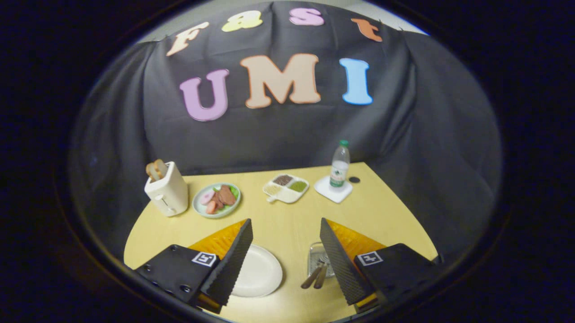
closer: the white plate at pixel (257, 273) or the table at pixel (287, 224): the white plate
point (387, 84)/point (175, 172) farther from lens: point (387, 84)
range to point (317, 199): 54 centimeters
sensor-to-divided snack tray at pixel (285, 188) distance: 59 centimeters
depth of point (303, 259): 31 centimeters
real distance the table at pixel (287, 224) to the white plate at pixel (257, 273): 21 centimeters
